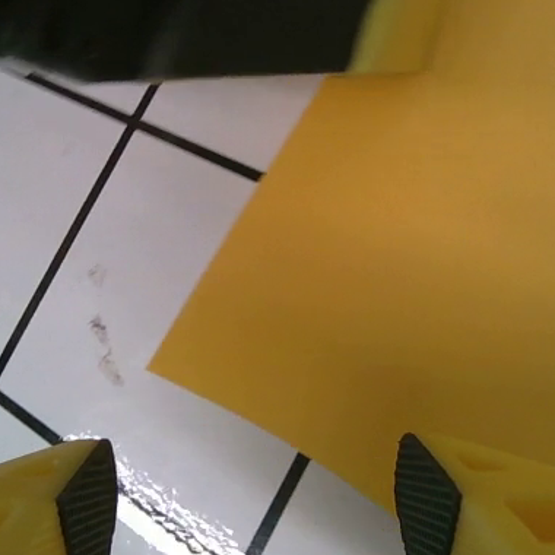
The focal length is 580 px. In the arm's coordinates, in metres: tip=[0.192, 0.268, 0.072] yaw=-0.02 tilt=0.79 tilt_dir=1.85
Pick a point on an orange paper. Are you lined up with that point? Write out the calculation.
Orange paper: pixel (469, 251)
Going straight down, the gripper lands at: (326, 448)
Error right in the image ≈ 0.040 m
Error up in the image ≈ 0.045 m
Image right, in the arm's axes = (cos(yaw), sin(yaw)) = (cos(-0.02), sin(-0.02)) = (1.000, -0.020)
Image up, in the arm's axes = (-sin(yaw), cos(yaw)) = (0.020, 1.000)
Move = error right * image right + error up * image up = 0.040 * (1.000, -0.020) + 0.045 * (0.020, 1.000) = (0.041, 0.044) m
Goal = tip + move = (0.192, 0.268) + (0.041, 0.044) = (0.233, 0.312) m
Distance to move = sqrt(0.041^2 + 0.044^2) = 0.060 m
Lined up (within 0.02 m)? 0.060 >= 0.02, so no
